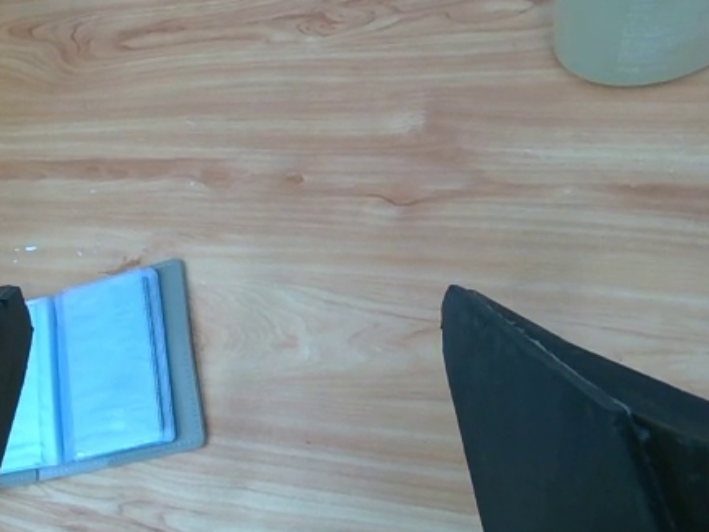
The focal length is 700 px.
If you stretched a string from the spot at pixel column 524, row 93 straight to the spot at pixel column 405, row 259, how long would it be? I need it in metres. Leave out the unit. 0.104
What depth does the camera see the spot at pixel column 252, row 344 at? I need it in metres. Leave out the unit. 0.363
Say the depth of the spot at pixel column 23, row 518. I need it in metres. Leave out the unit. 0.365
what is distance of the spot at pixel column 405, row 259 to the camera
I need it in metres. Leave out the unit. 0.358
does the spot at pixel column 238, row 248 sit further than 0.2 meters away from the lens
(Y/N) Y
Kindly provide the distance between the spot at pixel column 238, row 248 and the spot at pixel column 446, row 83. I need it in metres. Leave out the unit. 0.142
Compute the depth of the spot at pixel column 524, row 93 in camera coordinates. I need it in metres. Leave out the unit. 0.367
